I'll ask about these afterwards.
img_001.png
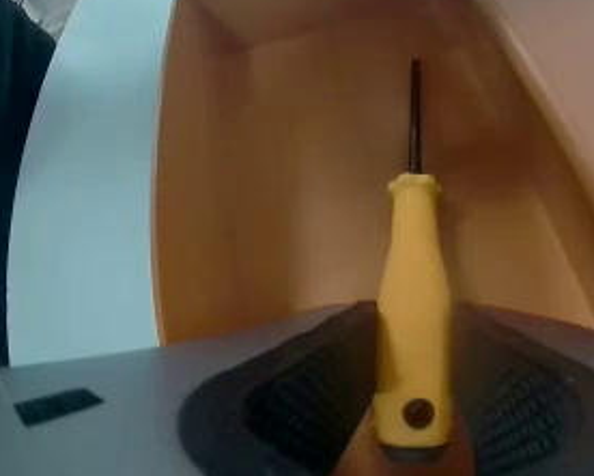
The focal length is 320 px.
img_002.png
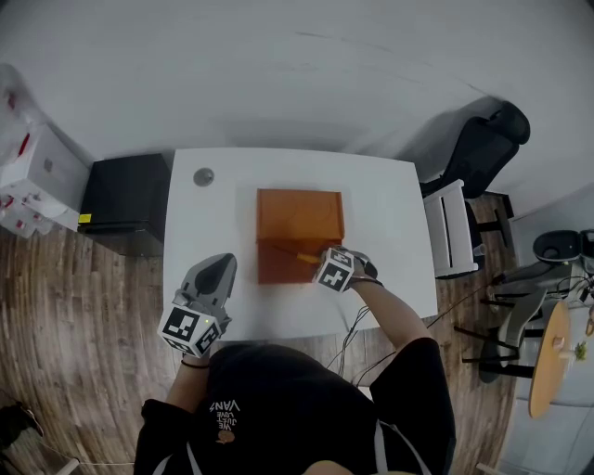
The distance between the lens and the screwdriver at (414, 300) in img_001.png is 0.100 metres.
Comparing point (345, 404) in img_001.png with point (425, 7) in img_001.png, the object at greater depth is point (425, 7) in img_001.png.
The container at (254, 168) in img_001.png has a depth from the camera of 0.164 metres.
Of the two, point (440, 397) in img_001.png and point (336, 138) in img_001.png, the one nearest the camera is point (440, 397) in img_001.png.
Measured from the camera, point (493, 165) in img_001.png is 0.128 metres away.
